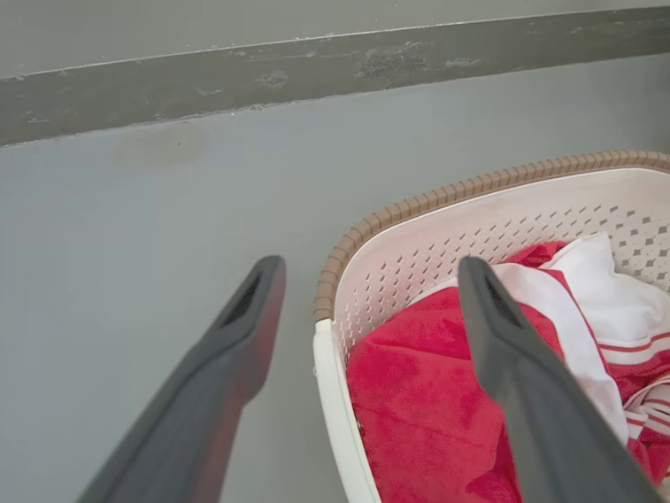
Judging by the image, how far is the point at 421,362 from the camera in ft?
0.85

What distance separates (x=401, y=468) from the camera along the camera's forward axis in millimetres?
235

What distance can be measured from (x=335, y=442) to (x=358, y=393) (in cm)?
8.7

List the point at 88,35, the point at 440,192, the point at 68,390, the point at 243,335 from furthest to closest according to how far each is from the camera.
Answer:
the point at 88,35 → the point at 68,390 → the point at 440,192 → the point at 243,335

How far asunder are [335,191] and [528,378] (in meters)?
0.36

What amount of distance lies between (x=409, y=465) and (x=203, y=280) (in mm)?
230

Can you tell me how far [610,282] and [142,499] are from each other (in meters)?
0.36

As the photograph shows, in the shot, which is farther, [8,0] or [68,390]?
[8,0]

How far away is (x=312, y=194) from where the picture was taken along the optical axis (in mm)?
422

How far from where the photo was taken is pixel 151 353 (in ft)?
1.14

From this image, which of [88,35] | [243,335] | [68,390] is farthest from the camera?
[88,35]

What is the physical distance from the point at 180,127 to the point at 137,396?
0.28 meters

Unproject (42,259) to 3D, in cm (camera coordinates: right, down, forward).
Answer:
(-25.9, 0.7, 38.6)

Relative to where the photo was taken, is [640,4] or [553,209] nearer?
[553,209]

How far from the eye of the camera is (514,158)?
44.5 cm

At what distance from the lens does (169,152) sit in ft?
1.46

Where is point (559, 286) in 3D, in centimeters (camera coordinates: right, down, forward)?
(15.3, 2.4, 28.7)

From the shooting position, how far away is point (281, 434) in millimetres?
317

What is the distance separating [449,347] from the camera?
0.27 metres

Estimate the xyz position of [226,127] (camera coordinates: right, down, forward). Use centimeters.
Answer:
(-11.6, -13.3, 46.3)

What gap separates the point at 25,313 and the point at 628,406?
18.53 inches

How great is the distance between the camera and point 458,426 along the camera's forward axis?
234 millimetres
